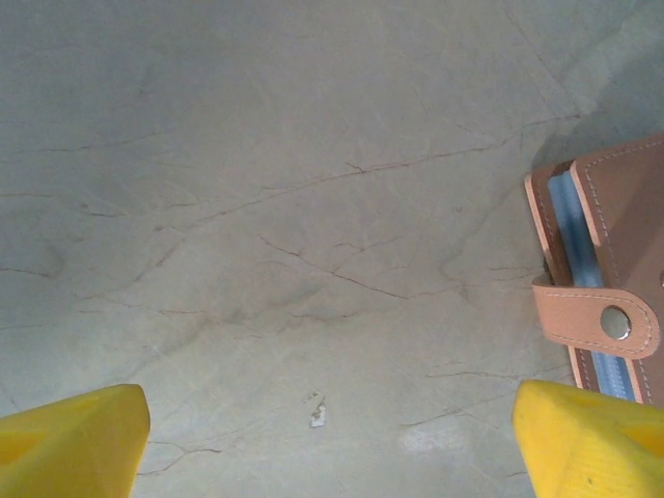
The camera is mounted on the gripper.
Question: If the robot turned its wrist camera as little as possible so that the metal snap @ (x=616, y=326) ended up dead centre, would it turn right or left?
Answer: right

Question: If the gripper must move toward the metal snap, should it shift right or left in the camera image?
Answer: right

